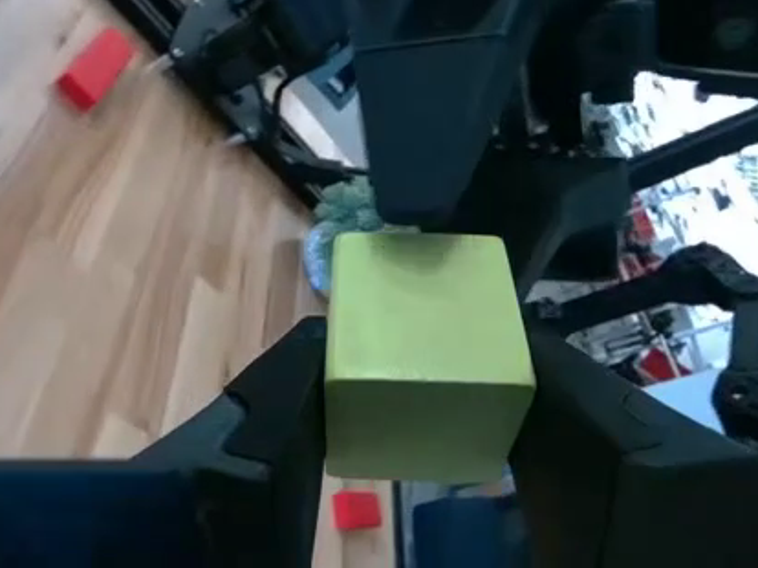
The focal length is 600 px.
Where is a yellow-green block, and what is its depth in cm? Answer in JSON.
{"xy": [431, 372], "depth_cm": 8.2}
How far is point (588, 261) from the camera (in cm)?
19.8
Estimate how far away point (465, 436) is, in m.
0.089
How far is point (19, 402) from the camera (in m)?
0.318
